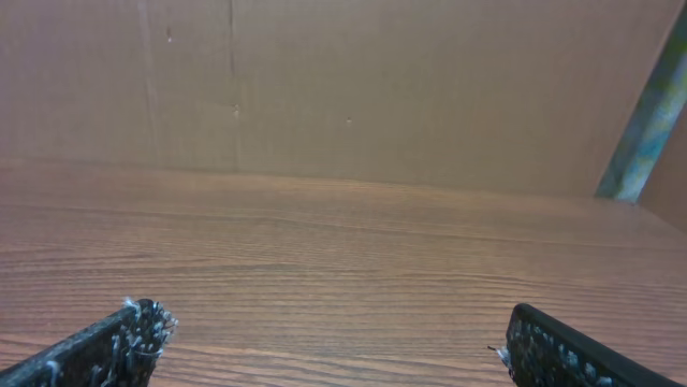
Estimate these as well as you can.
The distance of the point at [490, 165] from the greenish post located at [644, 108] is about 260 mm.
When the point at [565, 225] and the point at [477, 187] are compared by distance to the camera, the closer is the point at [565, 225].
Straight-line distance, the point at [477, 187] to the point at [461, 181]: 34 mm.
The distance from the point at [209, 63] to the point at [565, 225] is 616 mm.
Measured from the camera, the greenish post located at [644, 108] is 575 mm away.
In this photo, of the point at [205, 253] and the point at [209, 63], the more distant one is the point at [209, 63].
